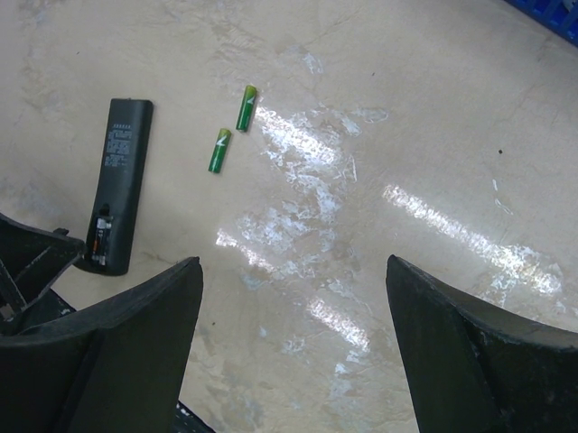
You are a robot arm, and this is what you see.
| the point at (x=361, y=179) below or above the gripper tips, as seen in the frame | Above. |
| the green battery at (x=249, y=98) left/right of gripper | Left. |
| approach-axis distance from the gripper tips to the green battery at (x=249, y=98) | 224 mm. |
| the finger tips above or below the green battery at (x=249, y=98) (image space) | Below. |
